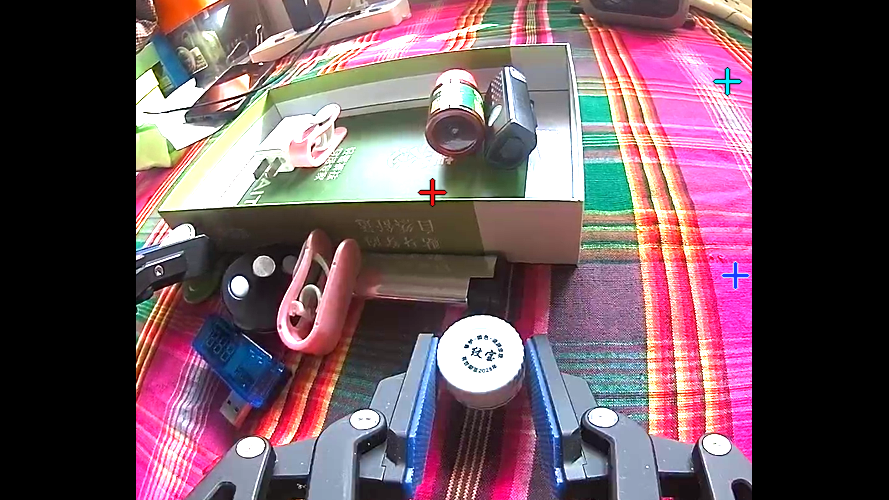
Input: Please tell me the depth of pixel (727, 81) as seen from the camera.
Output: 21.6 cm
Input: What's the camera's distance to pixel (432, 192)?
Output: 19.1 cm
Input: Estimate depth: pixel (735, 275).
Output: 12.3 cm
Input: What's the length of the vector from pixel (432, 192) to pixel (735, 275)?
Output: 14.8 cm
